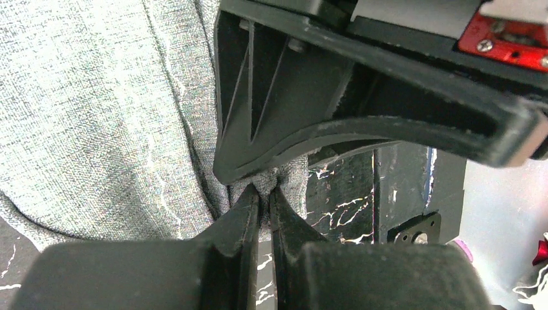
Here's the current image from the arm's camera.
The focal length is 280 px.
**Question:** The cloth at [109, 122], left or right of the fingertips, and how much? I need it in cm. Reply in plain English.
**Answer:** I'd say 7.6 cm to the left.

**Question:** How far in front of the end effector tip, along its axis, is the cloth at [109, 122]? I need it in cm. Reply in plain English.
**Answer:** About 1.9 cm along the axis.

